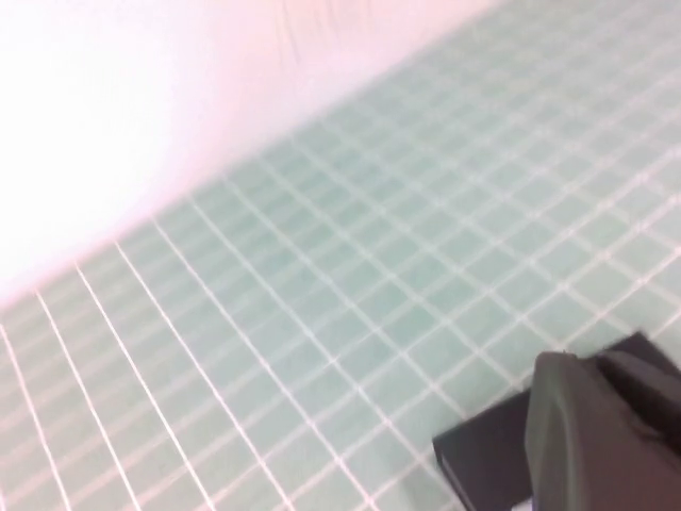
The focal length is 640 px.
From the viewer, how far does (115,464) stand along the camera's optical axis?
1.776 feet

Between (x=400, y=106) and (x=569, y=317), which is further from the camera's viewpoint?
(x=400, y=106)

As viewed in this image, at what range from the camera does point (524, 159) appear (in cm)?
68.7

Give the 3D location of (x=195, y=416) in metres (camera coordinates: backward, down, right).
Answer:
(-0.555, 0.131, -0.121)

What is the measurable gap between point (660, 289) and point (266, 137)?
0.476 metres

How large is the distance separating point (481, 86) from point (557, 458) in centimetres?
76.1

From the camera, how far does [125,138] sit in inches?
27.35

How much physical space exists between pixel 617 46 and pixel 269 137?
1.443 ft

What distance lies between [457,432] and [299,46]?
1.663 ft

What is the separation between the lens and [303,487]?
0.487 meters

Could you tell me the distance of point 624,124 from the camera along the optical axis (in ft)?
2.256

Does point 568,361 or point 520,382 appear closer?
point 568,361

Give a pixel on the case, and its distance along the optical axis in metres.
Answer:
[484,459], 0.417 metres

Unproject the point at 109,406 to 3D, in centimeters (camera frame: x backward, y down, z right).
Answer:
(-58.6, 12.8, -20.6)

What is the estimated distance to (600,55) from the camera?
0.785 meters

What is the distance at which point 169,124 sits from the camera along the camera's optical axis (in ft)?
2.345

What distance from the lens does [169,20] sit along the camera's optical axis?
2.144ft

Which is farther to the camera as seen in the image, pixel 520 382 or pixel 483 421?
pixel 520 382
